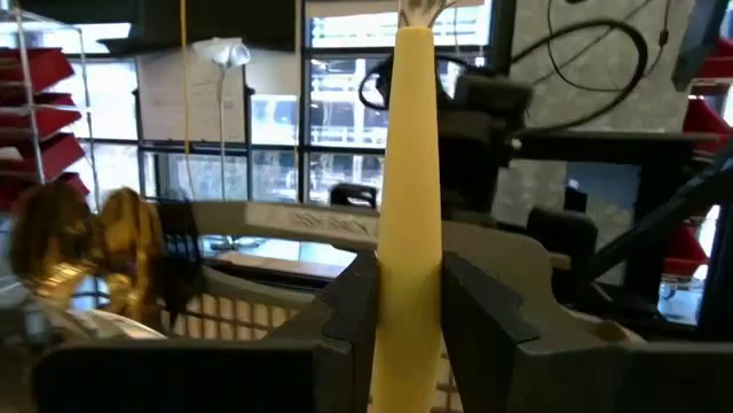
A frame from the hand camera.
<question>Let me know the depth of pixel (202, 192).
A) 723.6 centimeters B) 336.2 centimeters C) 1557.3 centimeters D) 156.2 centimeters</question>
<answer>B</answer>
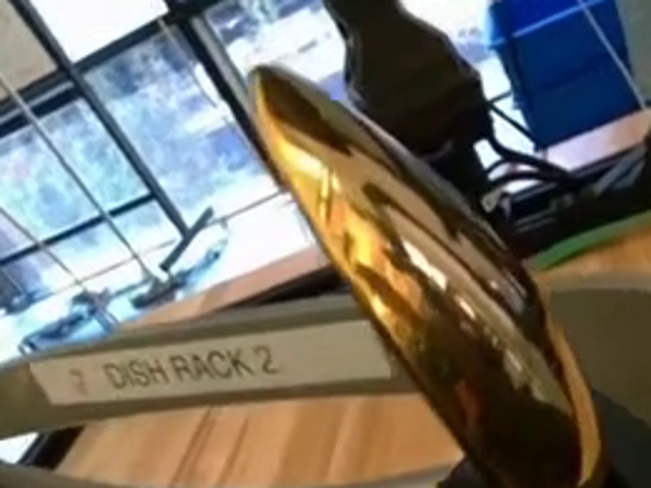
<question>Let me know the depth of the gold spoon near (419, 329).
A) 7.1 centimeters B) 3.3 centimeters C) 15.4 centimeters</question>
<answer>A</answer>
